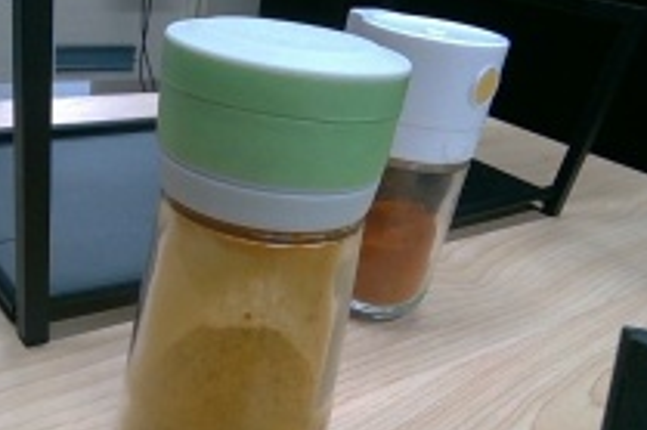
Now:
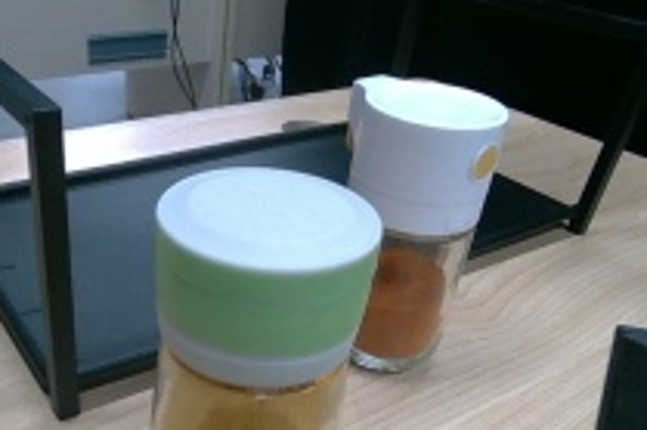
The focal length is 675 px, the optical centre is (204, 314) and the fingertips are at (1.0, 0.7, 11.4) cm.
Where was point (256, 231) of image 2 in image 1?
[276, 45]
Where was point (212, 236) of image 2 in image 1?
[226, 43]
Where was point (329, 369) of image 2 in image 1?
[349, 222]
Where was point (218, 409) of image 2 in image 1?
[221, 268]
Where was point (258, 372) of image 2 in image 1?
[273, 209]
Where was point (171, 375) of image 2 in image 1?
[167, 228]
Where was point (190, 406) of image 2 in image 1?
[189, 266]
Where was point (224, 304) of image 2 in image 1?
[240, 117]
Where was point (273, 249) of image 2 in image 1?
[298, 55]
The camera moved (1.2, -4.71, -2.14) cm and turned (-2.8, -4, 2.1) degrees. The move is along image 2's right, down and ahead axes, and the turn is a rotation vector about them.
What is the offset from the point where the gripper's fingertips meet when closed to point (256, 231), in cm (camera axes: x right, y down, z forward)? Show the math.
Match in image 1: (276, 45)
Lens distortion: small
Corrected for the turn = (276, 45) rotated by (2.8, 4, -2.1) degrees = (315, 0)
Shift in y = 0 - 231 = -231 px
Pixels from centre = 0 - 314 = -314 px
Depth = (focal length × move down - pixels from centre × move ahead) / shift = (675 × (-4.71) - (-314) × (-2.14)) / (-231) = (-3179.25 - 671.96) / (-231) = -3851.21 / (-231) = 16.7 cm
Right of the camera = (x - centre x) × depth / focal length = (256 - 204) × 16.7 / 675 = 1.3 cm
Down from the camera = (y - centre y) × depth / focal length = (231 - 314) × 16.7 / 675 = -2.1 cm
Offset = (right, down, depth) - fingertips = (1.3, -2.1, 16.7) - (1.0, 0.7, 11.4) = (0.3, -2.8, 5.3) cm
Is that point where the fingertips would close? no
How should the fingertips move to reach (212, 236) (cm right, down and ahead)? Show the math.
Match in image 1: (226, 43)
Lens distortion: small
Corrected for the turn = (226, 43) rotated by (2.8, 4, -2.1) degrees = (263, 1)
Shift in y = 1 - 236 = -235 px
Pixels from centre = 1 - 314 = -313 px
Depth = (focal length × move down - pixels from centre × move ahead) / shift = (675 × (-4.71) - (-313) × (-2.14)) / (-235) = (-3179.25 - 669.82) / (-235) = -3849.07 / (-235) = 16.4 cm
Right of the camera = (x - centre x) × depth / focal length = (212 - 204) × 16.4 / 675 = 0.2 cm
Down from the camera = (y - centre y) × depth / focal length = (236 - 314) × 16.4 / 675 = -1.9 cm
Offset = (right, down, depth) - fingertips = (0.2, -1.9, 16.4) - (1.0, 0.7, 11.4) = (-0.8, -2.6, 5.0) cm
Is that point where the fingertips would close? no
